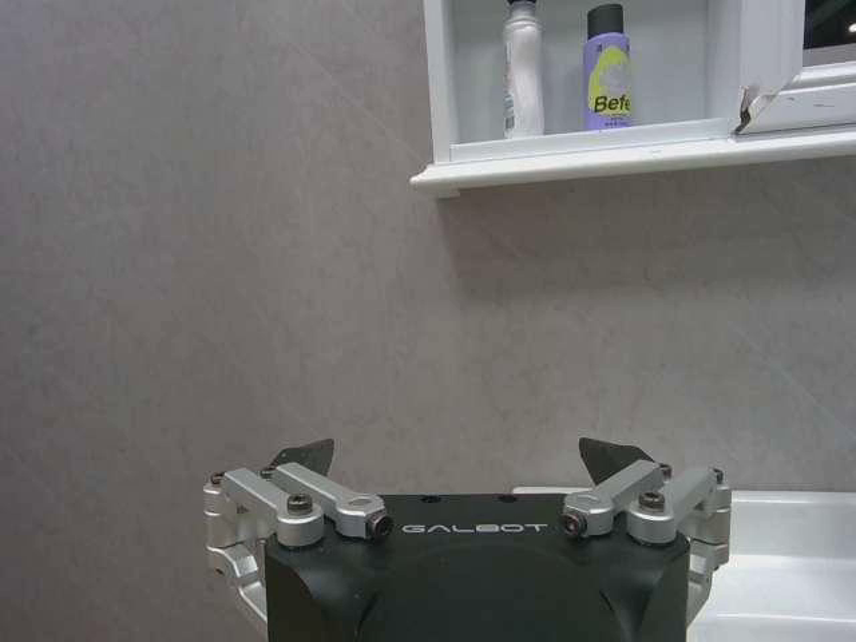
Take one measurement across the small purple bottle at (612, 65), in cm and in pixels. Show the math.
Actual span ~ 4.2 cm
Edge pixels: (585, 67), (629, 65)
Span in the image = sqrt((629 - 585)**2 + (67 - 65)**2) = 44 px
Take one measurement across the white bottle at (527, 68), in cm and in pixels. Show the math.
Actual span ~ 3.4 cm
Edge pixels: (507, 68), (541, 68)
Span in the image = 541 - 507 = 34 px
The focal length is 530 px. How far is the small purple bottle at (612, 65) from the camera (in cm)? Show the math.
Distance from the camera = focal length * actual span / span in the image = 530 * 4.2 / 44 = 50.6 cm
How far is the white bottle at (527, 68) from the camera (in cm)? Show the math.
Distance from the camera = focal length * actual span / span in the image = 530 * 3.4 / 34 = 53.0 cm
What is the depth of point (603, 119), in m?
0.520
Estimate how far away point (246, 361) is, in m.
0.728
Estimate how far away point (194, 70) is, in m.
0.675
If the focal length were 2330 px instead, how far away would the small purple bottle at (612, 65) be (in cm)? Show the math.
Distance from the camera = focal length * actual span / span in the image = 2330 * 4.2 / 44 = 222.4 cm
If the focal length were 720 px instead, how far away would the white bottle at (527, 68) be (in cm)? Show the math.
Distance from the camera = focal length * actual span / span in the image = 720 * 3.4 / 34 = 72.0 cm
